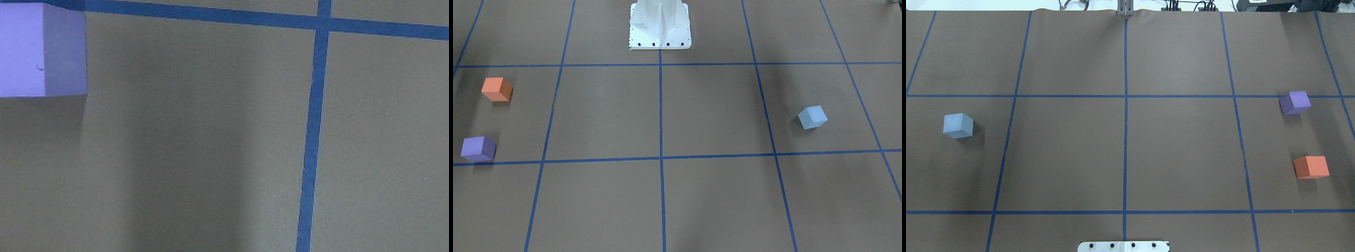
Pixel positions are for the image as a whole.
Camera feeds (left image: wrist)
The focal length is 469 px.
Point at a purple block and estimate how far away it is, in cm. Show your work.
Position in the image: (19, 50)
Opposite edges: (21, 3), (21, 96)
Size in the image = 96 − 3 = 93 px
True size ≈ 6.0 cm
Distance from the camera = focal length × true size ÷ size in the image = 469 × 6.0 ÷ 93 = 30.3 cm
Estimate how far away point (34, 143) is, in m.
0.359
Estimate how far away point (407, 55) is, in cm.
35.0
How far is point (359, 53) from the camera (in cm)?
35.1
